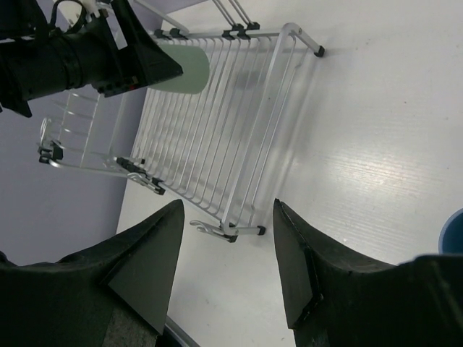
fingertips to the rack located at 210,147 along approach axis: 32.5 centimetres
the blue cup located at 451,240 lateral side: Right
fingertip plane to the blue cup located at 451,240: 2.4 centimetres
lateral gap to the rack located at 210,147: Left by 5.2 centimetres
